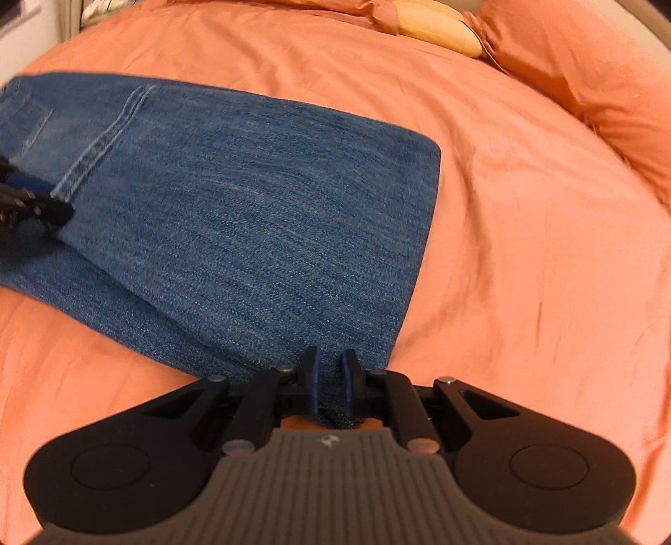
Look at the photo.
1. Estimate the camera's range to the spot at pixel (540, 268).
Maybe 19 centimeters.
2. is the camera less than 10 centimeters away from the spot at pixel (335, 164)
no
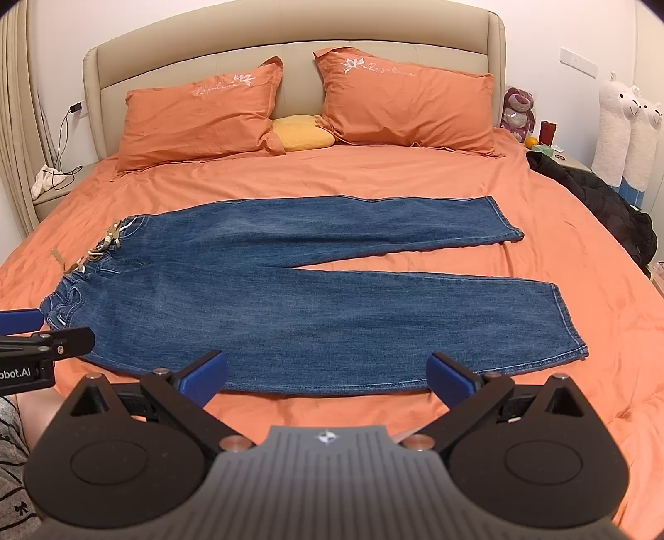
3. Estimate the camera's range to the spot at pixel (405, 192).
Maybe 73 centimeters.
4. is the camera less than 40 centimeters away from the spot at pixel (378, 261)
no
